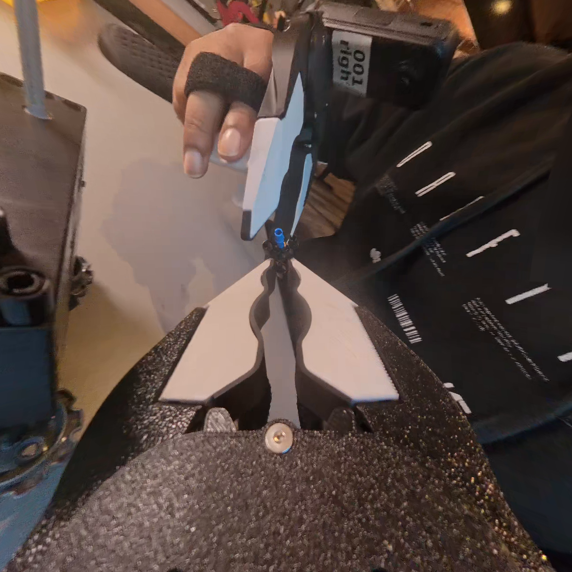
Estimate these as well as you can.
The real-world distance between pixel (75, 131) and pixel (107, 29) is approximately 407 mm.
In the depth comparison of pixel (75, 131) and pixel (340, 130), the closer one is pixel (75, 131).
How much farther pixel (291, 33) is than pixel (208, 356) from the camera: 57 mm.
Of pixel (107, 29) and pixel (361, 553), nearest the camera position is pixel (361, 553).
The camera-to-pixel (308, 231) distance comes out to 2156 mm.
